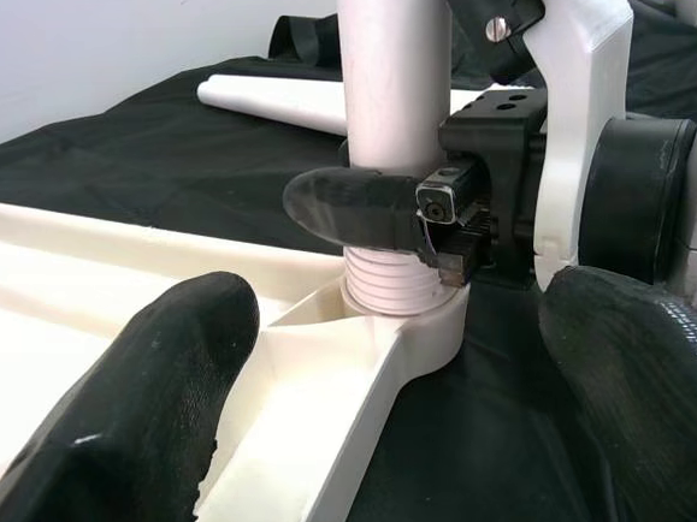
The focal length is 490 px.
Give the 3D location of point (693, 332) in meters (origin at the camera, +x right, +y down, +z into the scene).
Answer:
(0.046, 0.010, 0.064)

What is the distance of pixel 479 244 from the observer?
0.14 meters

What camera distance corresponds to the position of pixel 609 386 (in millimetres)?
76

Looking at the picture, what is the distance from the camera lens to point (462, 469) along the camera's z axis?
0.545ft

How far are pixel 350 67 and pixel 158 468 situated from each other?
0.13 metres

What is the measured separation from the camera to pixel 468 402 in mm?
186

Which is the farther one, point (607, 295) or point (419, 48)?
point (419, 48)

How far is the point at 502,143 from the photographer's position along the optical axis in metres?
0.13

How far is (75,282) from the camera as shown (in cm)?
24.9

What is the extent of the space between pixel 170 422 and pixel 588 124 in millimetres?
106

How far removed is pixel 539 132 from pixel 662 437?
8.6cm

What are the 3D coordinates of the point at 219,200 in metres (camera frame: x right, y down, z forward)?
(-0.089, -0.043, 0.343)

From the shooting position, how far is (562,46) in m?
0.11

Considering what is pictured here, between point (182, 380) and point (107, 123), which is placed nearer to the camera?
point (182, 380)

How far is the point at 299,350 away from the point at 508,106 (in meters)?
0.11

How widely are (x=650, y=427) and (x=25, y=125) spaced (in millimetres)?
621

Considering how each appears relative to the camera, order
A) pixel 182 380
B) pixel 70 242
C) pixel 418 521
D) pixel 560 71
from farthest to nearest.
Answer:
pixel 70 242, pixel 418 521, pixel 560 71, pixel 182 380

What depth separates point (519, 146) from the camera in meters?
0.12

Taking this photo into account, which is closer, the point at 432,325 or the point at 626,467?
the point at 626,467

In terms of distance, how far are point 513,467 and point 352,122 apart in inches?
5.03

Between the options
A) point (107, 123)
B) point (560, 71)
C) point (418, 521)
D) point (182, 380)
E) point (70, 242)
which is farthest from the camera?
point (107, 123)

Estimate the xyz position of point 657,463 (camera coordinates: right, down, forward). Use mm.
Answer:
(41, 27, 64)

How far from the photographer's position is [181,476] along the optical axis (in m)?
0.07
